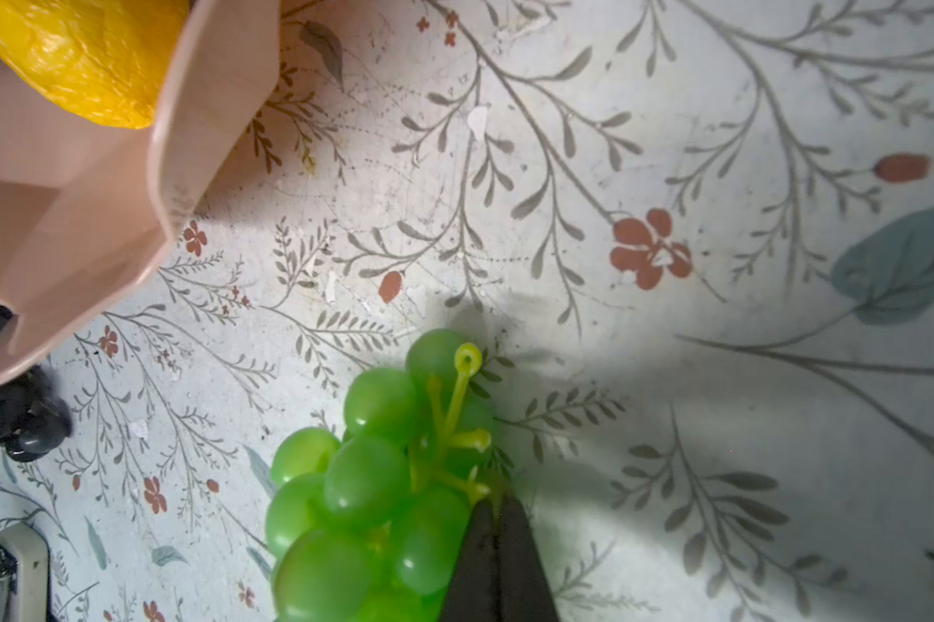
Q1. Could you estimate how far the lemon is from the fingertips of the gripper? Give it in cm. Use a full sentence.
A1. Measured at the fingertips, my distance to the lemon is 17.1 centimeters.

Q2. how far r the fingers from the fruit bowl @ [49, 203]
Give it in cm. Use a full sentence.
A2. The straight-line distance between the gripper tips and the fruit bowl is 20.3 centimeters.

